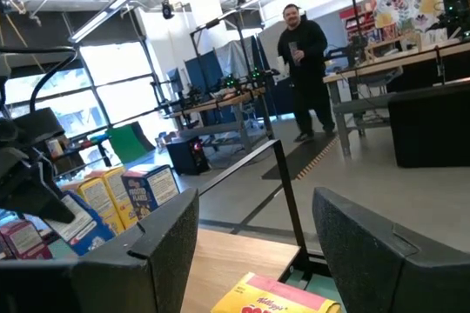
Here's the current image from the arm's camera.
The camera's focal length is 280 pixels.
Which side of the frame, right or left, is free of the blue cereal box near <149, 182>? right
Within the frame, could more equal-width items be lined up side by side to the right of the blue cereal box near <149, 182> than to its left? yes
